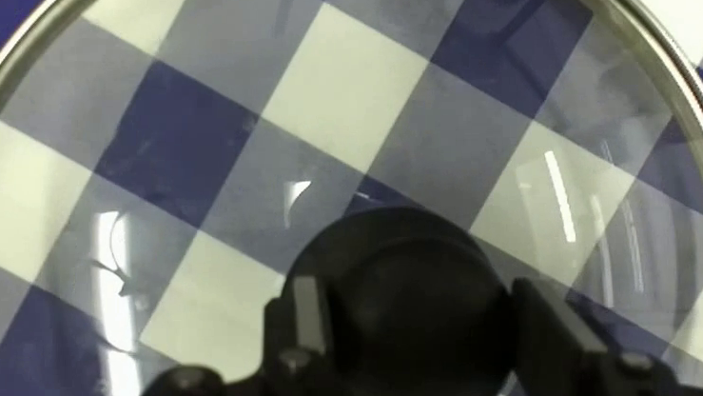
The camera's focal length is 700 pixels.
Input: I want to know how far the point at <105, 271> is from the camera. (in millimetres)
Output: 229 millimetres
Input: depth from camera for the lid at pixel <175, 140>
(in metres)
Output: 0.232 metres
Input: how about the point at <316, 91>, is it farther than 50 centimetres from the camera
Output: Nope
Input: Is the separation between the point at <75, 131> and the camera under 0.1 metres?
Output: Nope
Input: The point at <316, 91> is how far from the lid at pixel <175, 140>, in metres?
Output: 0.050 metres
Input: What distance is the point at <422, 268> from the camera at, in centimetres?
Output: 16.5 centimetres
